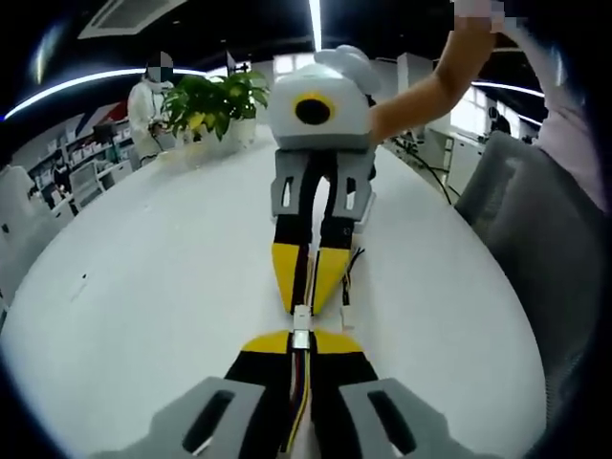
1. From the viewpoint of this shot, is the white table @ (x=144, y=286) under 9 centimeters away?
no
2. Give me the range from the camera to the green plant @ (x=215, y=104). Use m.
0.46 meters
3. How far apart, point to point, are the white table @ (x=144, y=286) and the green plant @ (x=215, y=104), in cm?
54 centimeters
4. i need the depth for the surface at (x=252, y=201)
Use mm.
309 millimeters
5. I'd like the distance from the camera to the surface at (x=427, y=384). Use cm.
9 centimeters
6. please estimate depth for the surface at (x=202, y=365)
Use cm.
11 centimeters
